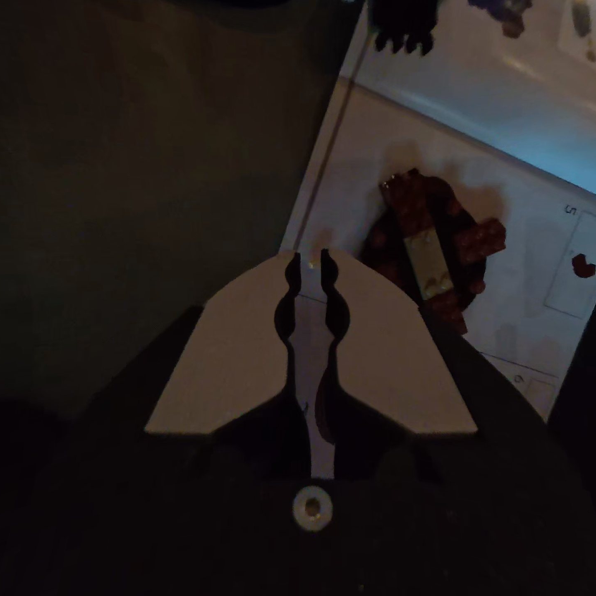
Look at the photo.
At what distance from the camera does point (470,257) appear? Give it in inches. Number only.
6
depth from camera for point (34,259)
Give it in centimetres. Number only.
15
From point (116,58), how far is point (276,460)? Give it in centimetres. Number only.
20
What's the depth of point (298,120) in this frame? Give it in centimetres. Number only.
15
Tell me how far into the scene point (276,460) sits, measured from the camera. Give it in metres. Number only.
0.17
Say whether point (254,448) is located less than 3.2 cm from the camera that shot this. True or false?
false
